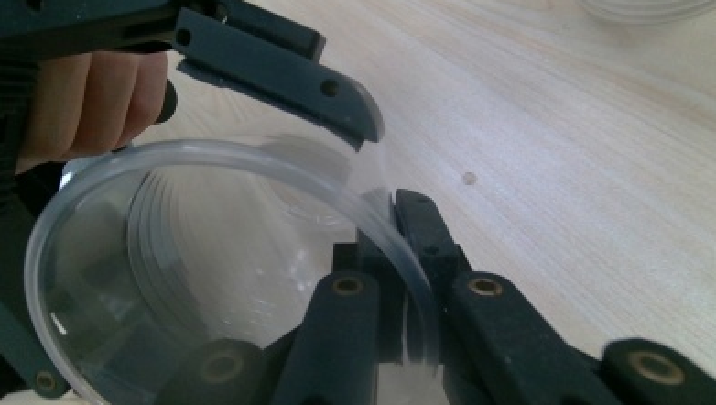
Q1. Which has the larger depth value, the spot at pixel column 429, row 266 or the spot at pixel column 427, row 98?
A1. spot at pixel column 427, row 98

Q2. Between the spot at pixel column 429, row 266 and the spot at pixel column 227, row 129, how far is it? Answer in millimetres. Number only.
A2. 219

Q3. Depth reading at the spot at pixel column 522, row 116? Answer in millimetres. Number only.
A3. 177

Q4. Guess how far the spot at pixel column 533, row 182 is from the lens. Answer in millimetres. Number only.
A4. 165

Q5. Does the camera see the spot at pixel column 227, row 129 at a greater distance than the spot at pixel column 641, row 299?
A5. Yes.

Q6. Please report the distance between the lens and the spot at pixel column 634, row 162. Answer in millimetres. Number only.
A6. 151

